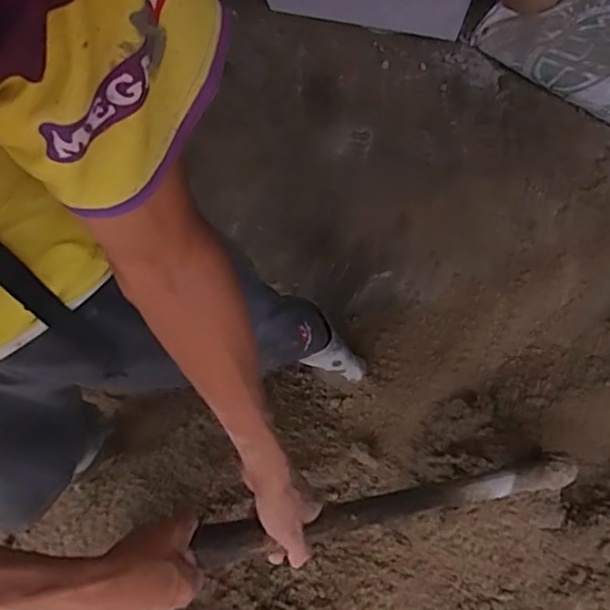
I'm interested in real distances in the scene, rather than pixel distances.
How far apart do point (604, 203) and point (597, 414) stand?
524 millimetres

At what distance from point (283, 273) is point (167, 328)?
0.990 metres

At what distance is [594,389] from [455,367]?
295 mm

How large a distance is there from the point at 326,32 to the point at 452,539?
130.8cm

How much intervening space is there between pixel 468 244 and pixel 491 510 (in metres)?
0.598

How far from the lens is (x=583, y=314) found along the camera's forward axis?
48.88 inches

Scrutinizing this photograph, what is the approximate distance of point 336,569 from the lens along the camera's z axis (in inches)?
42.33

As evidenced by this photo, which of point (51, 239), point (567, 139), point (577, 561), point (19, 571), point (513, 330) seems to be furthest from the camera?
point (567, 139)

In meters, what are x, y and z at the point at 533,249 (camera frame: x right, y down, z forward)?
(0.560, -0.139, 1.308)

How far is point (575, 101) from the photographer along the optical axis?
136.8 cm

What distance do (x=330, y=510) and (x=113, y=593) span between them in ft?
0.917

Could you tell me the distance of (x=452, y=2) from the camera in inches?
53.30

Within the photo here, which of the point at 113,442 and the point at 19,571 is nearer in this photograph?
the point at 19,571

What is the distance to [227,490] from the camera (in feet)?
3.694

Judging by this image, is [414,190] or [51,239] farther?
[414,190]

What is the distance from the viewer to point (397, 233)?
138.4 cm

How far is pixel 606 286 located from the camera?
48.68 inches

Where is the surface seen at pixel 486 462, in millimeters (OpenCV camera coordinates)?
(345, 287, 1066)

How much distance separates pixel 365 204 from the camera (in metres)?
1.428

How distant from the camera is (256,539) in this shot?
2.054 feet

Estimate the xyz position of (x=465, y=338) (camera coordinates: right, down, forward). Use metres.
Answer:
(0.372, 0.069, 1.267)

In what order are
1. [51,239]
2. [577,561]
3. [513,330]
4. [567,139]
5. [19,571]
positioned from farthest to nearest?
[567,139] → [513,330] → [577,561] → [51,239] → [19,571]

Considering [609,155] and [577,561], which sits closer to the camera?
[577,561]
